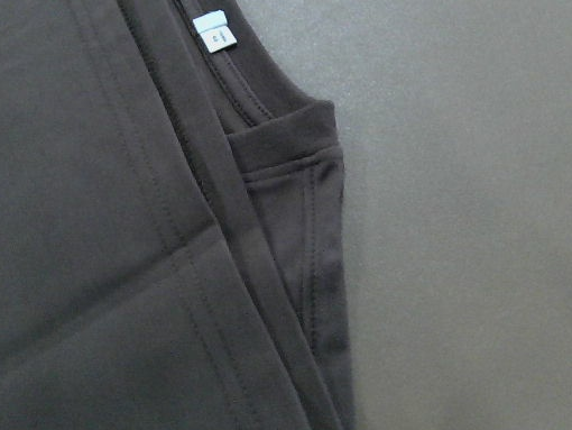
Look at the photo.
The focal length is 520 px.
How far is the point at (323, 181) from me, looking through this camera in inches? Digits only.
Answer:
7.3
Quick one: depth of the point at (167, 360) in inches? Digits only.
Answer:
6.9
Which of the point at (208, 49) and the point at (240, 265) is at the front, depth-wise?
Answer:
point at (240, 265)
